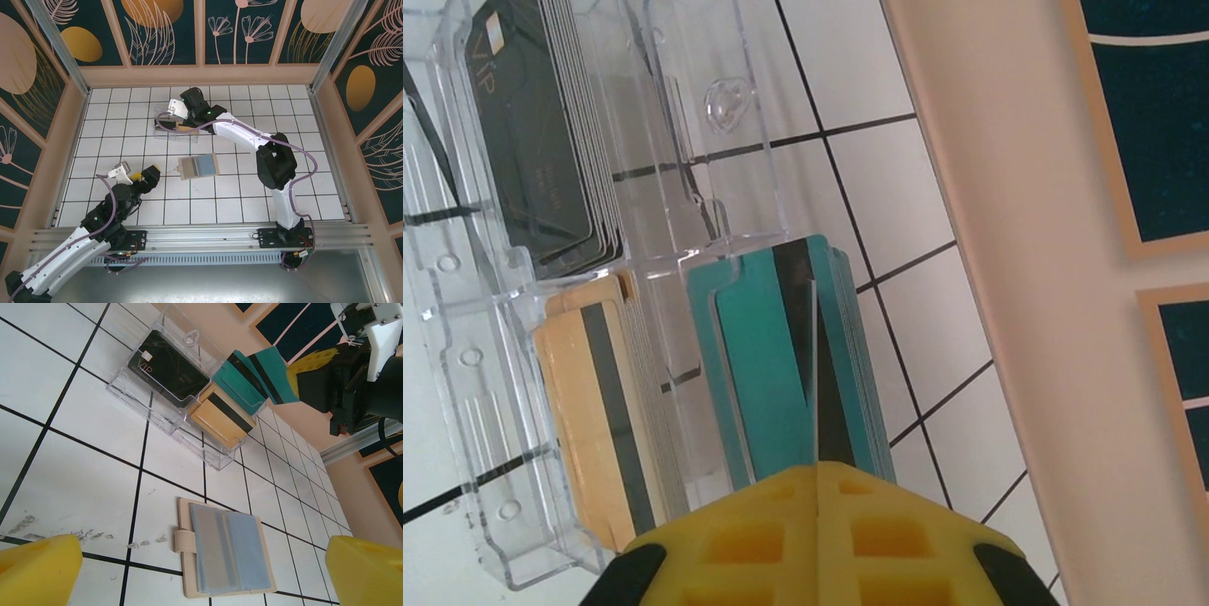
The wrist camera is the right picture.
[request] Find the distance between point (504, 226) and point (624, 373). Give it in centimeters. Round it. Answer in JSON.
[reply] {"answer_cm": 7}
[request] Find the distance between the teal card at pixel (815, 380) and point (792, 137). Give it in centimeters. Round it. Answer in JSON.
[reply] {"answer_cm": 19}
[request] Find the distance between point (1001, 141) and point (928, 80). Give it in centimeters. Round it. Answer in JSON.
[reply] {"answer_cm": 7}
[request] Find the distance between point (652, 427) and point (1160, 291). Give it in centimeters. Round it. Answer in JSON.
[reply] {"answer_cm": 32}
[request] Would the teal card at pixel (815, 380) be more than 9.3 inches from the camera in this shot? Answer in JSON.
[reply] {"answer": false}
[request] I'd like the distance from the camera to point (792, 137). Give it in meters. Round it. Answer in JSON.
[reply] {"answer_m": 0.30}
